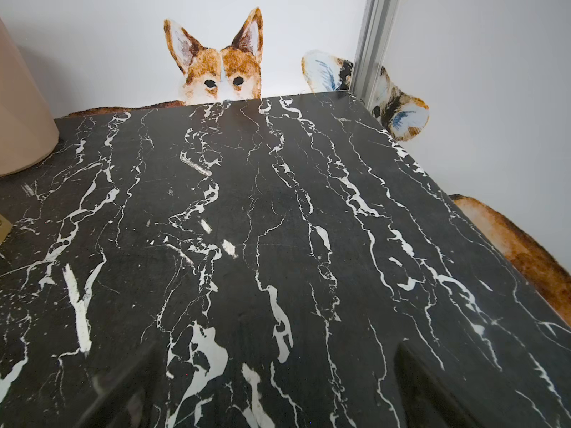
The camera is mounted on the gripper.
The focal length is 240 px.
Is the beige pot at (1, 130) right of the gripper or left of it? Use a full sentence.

Relative to the gripper, the beige pot at (1, 130) is on the left.

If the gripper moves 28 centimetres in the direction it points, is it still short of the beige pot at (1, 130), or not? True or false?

False

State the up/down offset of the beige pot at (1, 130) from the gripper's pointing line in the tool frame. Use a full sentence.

Relative to where the jaws point in the wrist view, the beige pot at (1, 130) is 5.3 centimetres up.

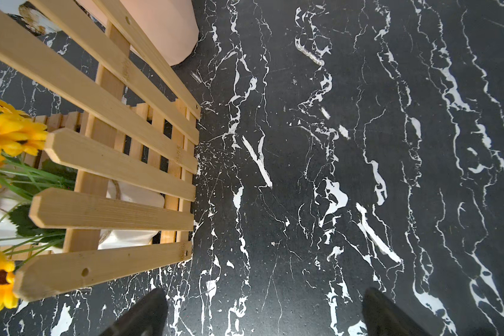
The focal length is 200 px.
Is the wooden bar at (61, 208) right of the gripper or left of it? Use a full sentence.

Relative to the gripper, the wooden bar at (61, 208) is on the left.

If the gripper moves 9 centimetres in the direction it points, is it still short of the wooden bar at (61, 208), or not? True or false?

False

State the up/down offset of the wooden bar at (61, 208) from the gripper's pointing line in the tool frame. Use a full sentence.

Relative to where the jaws point in the wrist view, the wooden bar at (61, 208) is 2.1 centimetres up.

